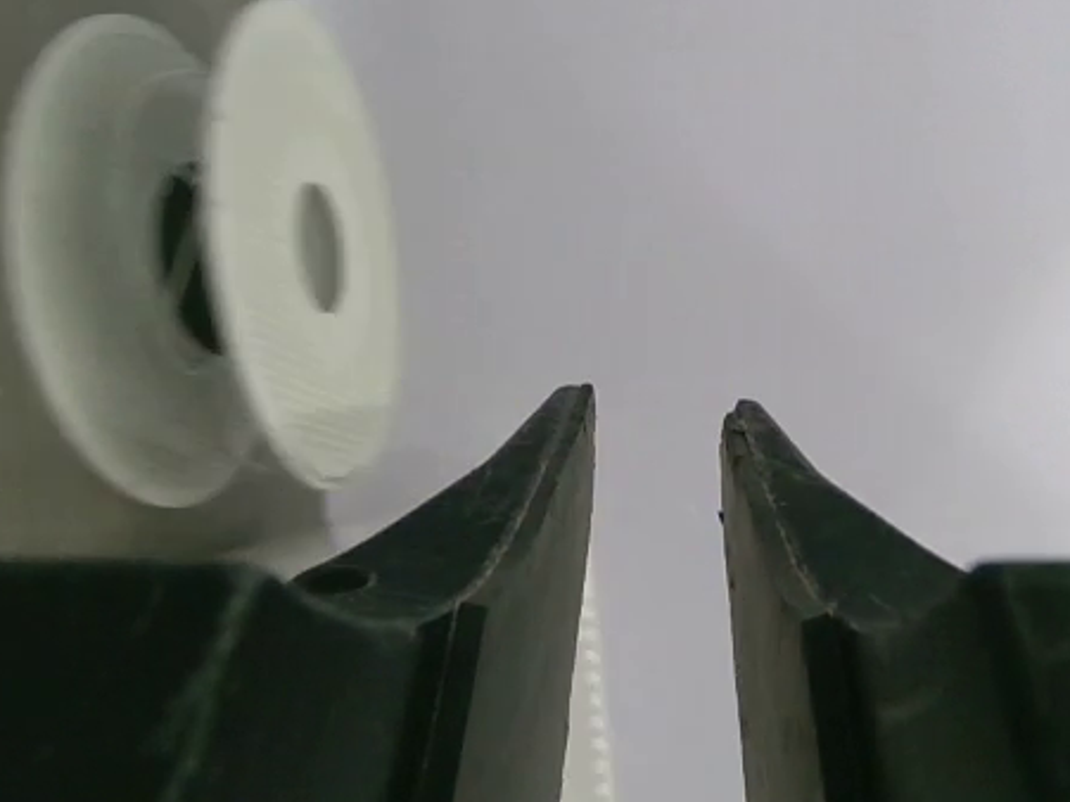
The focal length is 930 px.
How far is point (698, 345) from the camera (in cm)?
58.0
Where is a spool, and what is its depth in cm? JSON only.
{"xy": [141, 221], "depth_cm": 37.9}
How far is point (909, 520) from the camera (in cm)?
57.5
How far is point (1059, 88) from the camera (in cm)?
59.4
